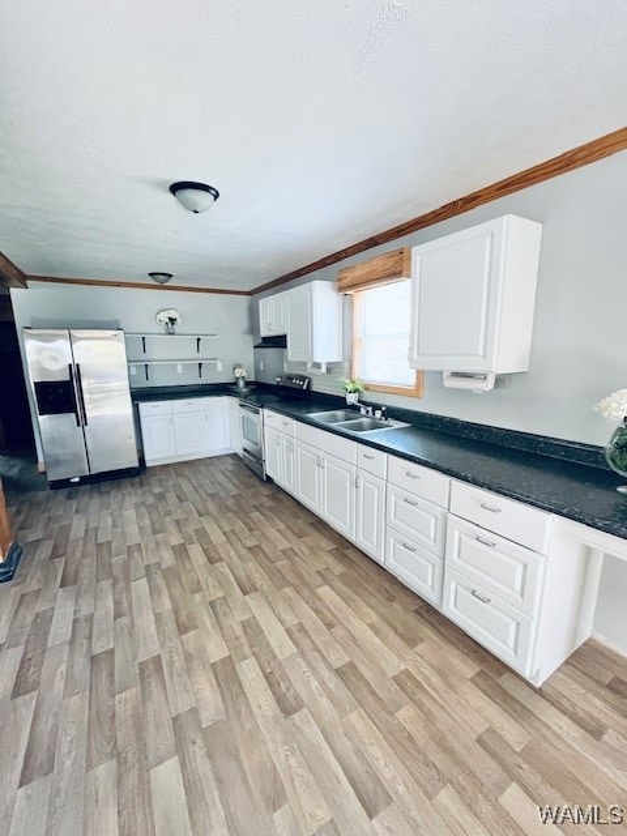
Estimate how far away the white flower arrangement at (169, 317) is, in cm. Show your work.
Opposite edges: (155, 318), (181, 318)
True span ≈ 35.3 cm
Apparent span = 181 - 155 = 26 px
Focal length ≈ 350 px
Distance = focal length · true span / apparent span = 350 · 35.3 / 26 = 475.2 cm
